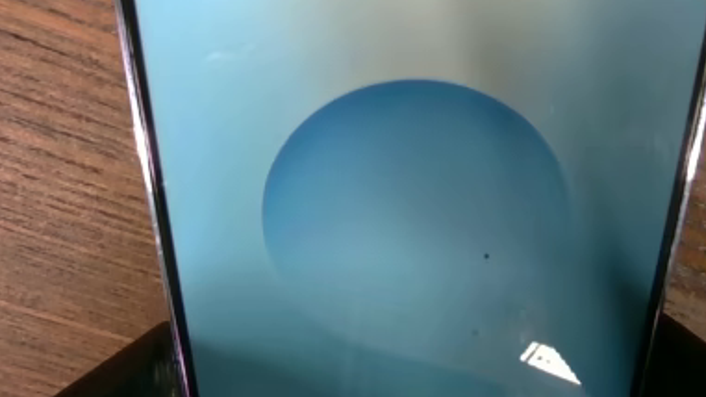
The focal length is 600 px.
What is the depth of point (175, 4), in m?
0.066
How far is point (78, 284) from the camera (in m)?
0.095
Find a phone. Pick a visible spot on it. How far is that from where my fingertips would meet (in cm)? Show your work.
Where the fingertips would meet: pixel (401, 353), depth ≈ 9.5 cm
Phone: pixel (421, 10), depth ≈ 6.6 cm
Forward = object depth - fingertip depth = 6.6 - 9.5 = -2.9 cm
Right of the fingertips ≈ 0.2 cm
Down from the fingertips ≈ -4.8 cm
Distance = √(forward² + right² + down²) = √((-2.9)² + 0.2² + (-4.8)²) = 5.6 cm
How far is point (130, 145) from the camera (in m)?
0.087
